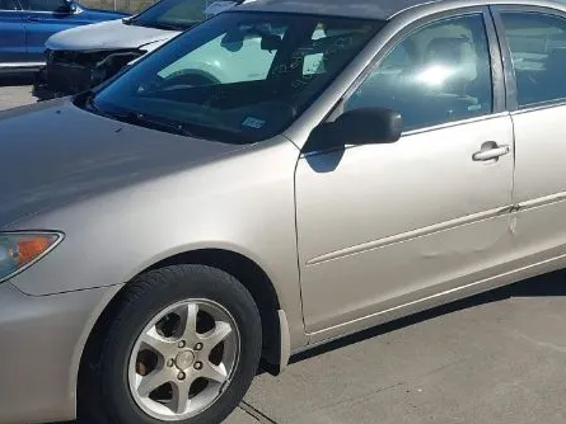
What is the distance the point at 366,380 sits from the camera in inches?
156

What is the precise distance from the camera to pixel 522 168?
167 inches

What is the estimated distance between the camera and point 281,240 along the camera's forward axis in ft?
11.4

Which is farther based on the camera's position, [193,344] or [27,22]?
[27,22]

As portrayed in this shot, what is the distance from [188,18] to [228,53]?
5846 millimetres

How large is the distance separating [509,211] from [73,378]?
2.16 meters

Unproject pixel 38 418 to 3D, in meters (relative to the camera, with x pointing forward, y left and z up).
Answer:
(3.12, 0.83, -0.70)

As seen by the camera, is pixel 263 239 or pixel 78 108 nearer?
pixel 263 239

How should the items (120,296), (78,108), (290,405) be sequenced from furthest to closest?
(78,108) → (290,405) → (120,296)

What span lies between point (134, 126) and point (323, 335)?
1198 mm

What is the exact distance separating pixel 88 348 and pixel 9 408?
1.05ft

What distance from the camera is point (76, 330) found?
3.05m

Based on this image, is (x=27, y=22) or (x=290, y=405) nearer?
(x=290, y=405)

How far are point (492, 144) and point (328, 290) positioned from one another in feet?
3.52

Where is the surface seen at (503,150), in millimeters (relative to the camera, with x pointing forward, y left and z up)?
(4165, -990, 277)

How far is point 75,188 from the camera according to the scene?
3242 mm

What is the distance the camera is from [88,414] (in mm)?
3309

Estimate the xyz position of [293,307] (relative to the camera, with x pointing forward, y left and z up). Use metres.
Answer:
(3.59, -0.04, -0.38)

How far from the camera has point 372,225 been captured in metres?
3.73

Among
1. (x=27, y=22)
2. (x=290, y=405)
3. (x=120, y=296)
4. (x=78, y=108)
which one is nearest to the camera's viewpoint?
(x=120, y=296)

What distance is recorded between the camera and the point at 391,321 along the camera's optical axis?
4336 mm

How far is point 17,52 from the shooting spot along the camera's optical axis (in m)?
13.1

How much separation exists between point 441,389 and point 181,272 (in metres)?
1.34
